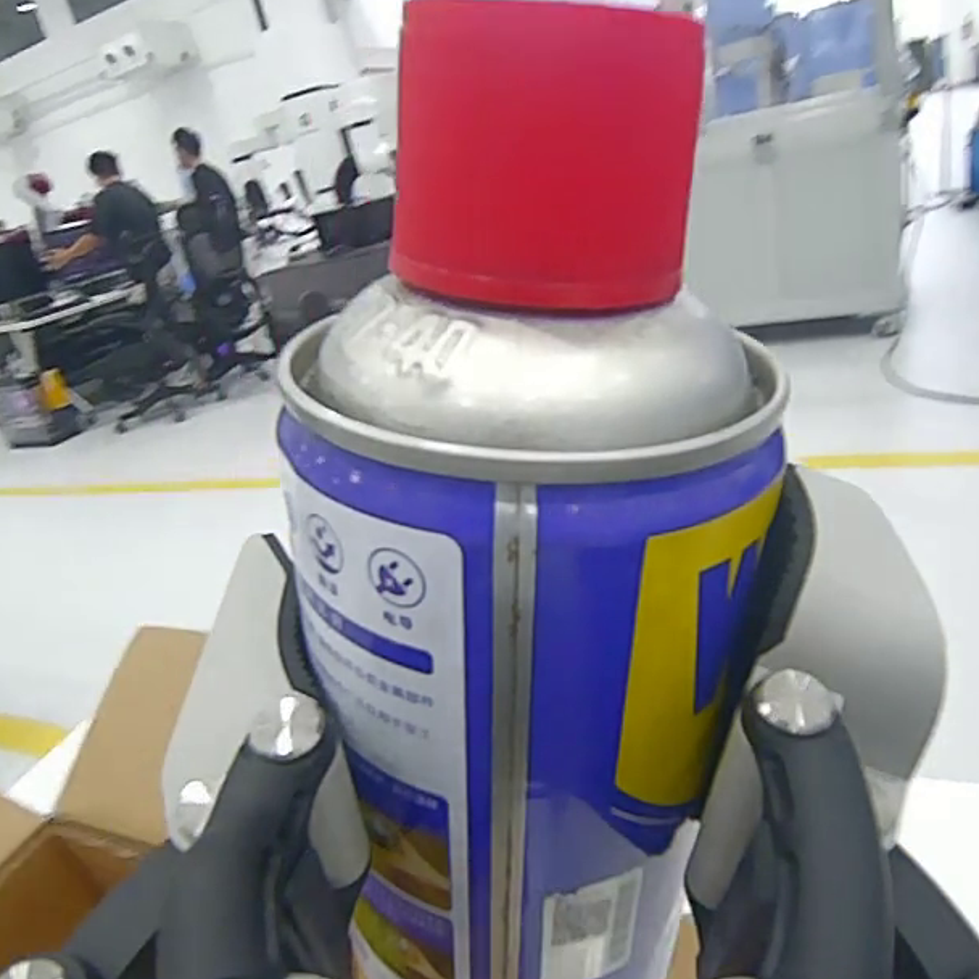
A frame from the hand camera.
What's the depth to the red cap?
About 7.4 cm

Wider than 1 cm? I mean the red cap.
Yes

